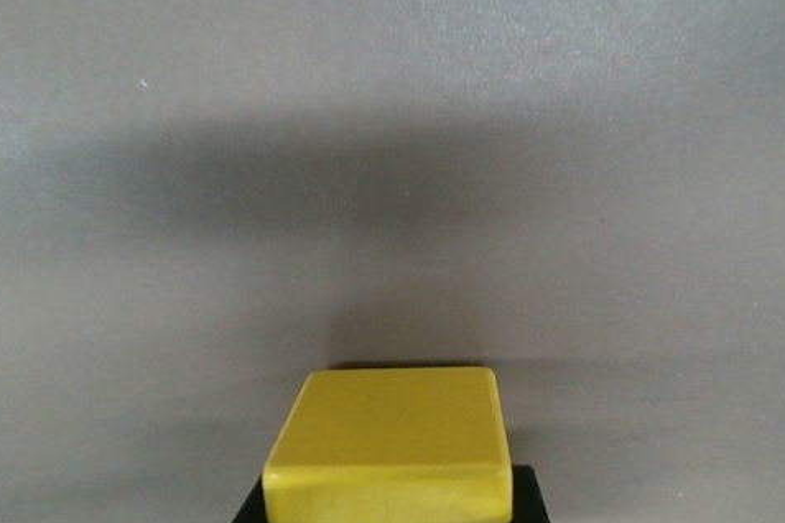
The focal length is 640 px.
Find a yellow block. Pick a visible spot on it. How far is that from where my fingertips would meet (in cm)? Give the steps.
Where the fingertips would meet: pixel (398, 497), depth ~ 16.4 cm
Yellow block: pixel (387, 469), depth ~ 12.8 cm
Forward = object depth - fingertip depth = 12.8 - 16.4 = -3.6 cm
Right of the fingertips ~ 0.0 cm
Down from the fingertips ~ -1.9 cm
Distance = sqrt(forward**2 + right**2 + down**2) = sqrt((-3.6)**2 + 0.0**2 + (-1.9)**2) = 4.1 cm
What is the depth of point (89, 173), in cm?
16.2
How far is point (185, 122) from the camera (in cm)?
15.8
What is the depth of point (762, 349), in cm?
17.1
